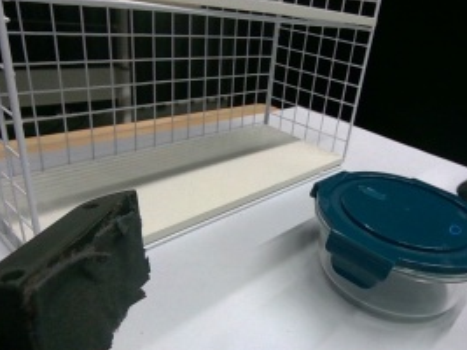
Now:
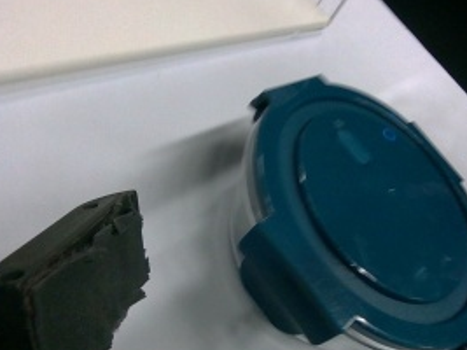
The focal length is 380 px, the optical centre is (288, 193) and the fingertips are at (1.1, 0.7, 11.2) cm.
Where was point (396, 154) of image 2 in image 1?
[404, 192]
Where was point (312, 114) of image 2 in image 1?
[345, 187]
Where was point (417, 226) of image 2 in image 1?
[427, 219]
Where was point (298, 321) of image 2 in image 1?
[371, 272]
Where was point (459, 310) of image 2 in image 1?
out of view
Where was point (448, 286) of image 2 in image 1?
[463, 241]
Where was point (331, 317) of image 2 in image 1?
[384, 259]
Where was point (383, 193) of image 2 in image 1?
[402, 210]
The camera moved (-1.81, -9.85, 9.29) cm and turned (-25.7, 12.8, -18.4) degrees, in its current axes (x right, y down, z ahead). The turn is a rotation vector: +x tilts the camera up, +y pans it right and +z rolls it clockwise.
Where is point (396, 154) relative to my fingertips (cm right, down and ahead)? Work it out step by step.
Same point in image 1: (404, 192)
Lens distortion: small
Corrected for the turn = (404, 192) rotated by (25.7, -12.8, 18.4) degrees = (344, 42)
Disparity in y = 42 − 154 = -112 px
Pixels from centre = 42 − 193 = -151 px
Depth = (focal length × move down − pixels from centre × move ahead) ÷ disparity = (380 × (-9.85) − (-151) × 9.29) ÷ (-112) = (-3743 − (-1402.79)) ÷ (-112) = -2340.21 ÷ (-112) = 20.9 cm
Right of the camera = (x − centre x) × depth ÷ focal length = (396 − 288) × 20.9 ÷ 380 = 5.9 cm
Down from the camera = (y − centre y) × depth ÷ focal length = (154 − 193) × 20.9 ÷ 380 = -2.1 cm
From the fingertips = (right, down, depth) − fingertips = (5.9, -2.1, 20.9) − (1.1, 0.7, 11.2) = (4.8, -2.8, 9.7) cm
Between the fingers? no
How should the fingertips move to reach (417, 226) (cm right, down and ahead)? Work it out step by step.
Same point in image 1: (427, 219)
Lens distortion: small
Corrected for the turn = (427, 219) rotated by (25.7, -12.8, 18.4) degrees = (354, 77)
Disparity in y = 77 − 226 = -149 px
Pixels from centre = 77 − 193 = -116 px
Depth = (focal length × move down − pixels from centre × move ahead) ÷ disparity = (380 × (-9.85) − (-116) × 9.29) ÷ (-149) = (-3743 − (-1077.64)) ÷ (-149) = -2665.36 ÷ (-149) = 17.9 cm
Right of the camera = (x − centre x) × depth ÷ focal length = (417 − 288) × 17.9 ÷ 380 = 6.1 cm
Down from the camera = (y − centre y) × depth ÷ focal length = (226 − 193) × 17.9 ÷ 380 = 1.6 cm
From the fingertips = (right, down, depth) − fingertips = (6.1, 1.6, 17.9) − (1.1, 0.7, 11.2) = (5.0, 0.9, 6.7) cm
Between the fingers? no
